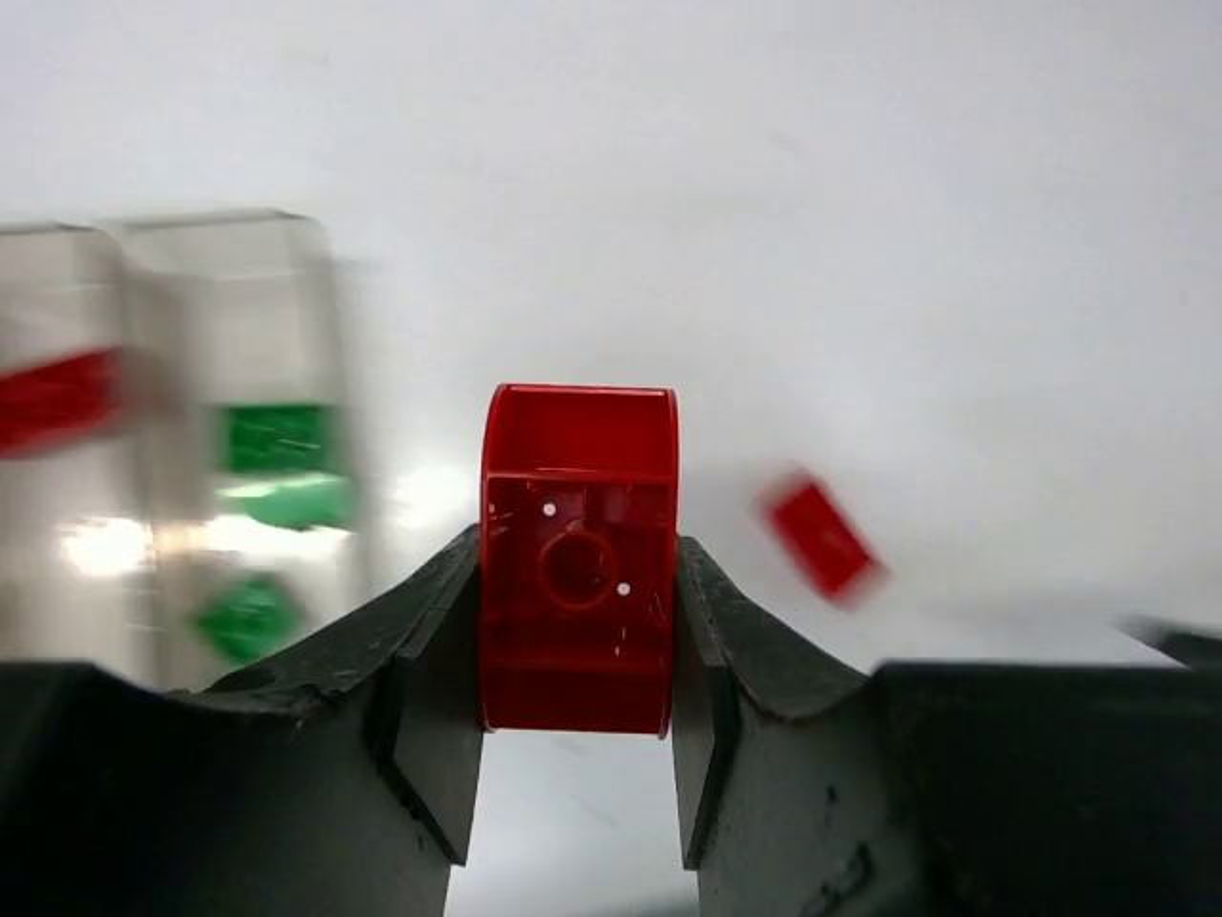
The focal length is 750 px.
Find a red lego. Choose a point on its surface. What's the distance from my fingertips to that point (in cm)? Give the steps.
Where the fingertips would meet: pixel (580, 549), depth: about 14.9 cm
Red lego: pixel (579, 543), depth: about 13.1 cm
Forward = object depth - fingertip depth = 13.1 - 14.9 = -1.8 cm
Right of the fingertips: about 0.1 cm
Down from the fingertips: about -0.3 cm
Total distance = sqrt(forward^2 + right^2 + down^2) = sqrt((-1.8)^2 + 0.1^2 + (-0.3)^2) = 1.8 cm
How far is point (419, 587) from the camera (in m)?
0.109
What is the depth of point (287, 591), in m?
0.343
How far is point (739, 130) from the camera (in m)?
0.405
